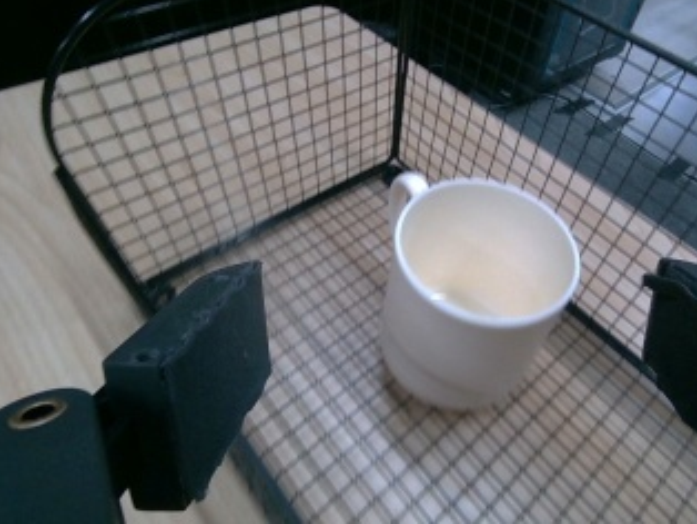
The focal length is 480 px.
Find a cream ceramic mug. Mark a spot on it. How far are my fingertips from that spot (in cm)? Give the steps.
Where the fingertips would meet: pixel (454, 285), depth ≈ 11.2 cm
Cream ceramic mug: pixel (485, 276), depth ≈ 28.0 cm
Ahead = object depth − fingertip depth = 28.0 − 11.2 = 16.8 cm
Right of the fingertips ≈ 3.1 cm
Down from the fingertips ≈ 0.5 cm
Total distance = √(ahead² + right² + down²) = √(16.8² + 3.1² + 0.5²) = 17.1 cm
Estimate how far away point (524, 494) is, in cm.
23.7
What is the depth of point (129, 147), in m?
0.372
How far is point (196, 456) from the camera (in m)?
0.068
